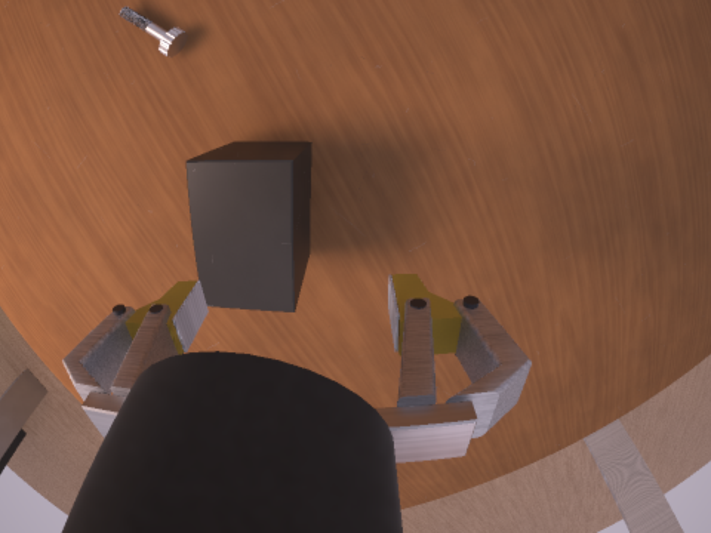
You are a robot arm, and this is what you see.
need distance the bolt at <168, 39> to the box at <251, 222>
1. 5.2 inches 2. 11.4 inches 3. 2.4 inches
1. 5.2 inches
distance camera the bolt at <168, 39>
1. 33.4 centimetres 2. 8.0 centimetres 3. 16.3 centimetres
3. 16.3 centimetres
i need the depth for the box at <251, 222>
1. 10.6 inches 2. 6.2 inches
2. 6.2 inches
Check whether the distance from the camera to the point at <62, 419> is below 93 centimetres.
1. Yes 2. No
2. No
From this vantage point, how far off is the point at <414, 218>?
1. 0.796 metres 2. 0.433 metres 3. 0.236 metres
3. 0.236 metres
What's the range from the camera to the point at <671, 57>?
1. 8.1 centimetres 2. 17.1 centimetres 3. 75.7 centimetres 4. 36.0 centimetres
2. 17.1 centimetres
